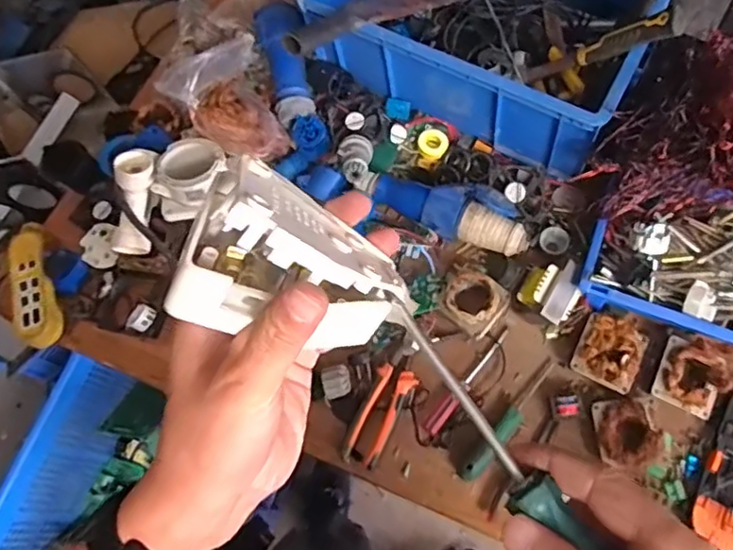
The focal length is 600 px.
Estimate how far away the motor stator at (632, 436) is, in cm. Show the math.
Endpoints: (627, 397), (628, 473)
True size ≈ 9.7 cm
Size in the image = √((628 - 627)² + (473 - 397)²) = 76 px
Depth = focal length × true size / size in the image = 600 × 9.7 / 76 = 76.6 cm
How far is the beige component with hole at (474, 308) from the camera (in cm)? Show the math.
Endpoints: (447, 279), (499, 321)
True size ≈ 9.3 cm
Size in the image = √((499 - 447)² + (321 - 279)²) = 67 px
Depth = focal length × true size / size in the image = 600 × 9.3 / 67 = 83.3 cm
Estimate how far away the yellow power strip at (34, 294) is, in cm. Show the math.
Endpoints: (22, 227), (51, 347)
True size ≈ 18.2 cm
Size in the image = √((51 - 22)² + (347 - 227)²) = 123 px
Depth = focal length × true size / size in the image = 600 × 18.2 / 123 = 88.8 cm
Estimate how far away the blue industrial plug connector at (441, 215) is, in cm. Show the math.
Endpoints: (354, 186), (527, 230)
True size ≈ 25.9 cm
Size in the image = √((527 - 354)² + (230 - 186)²) = 179 px
Depth = focal length × true size / size in the image = 600 × 25.9 / 179 = 86.8 cm
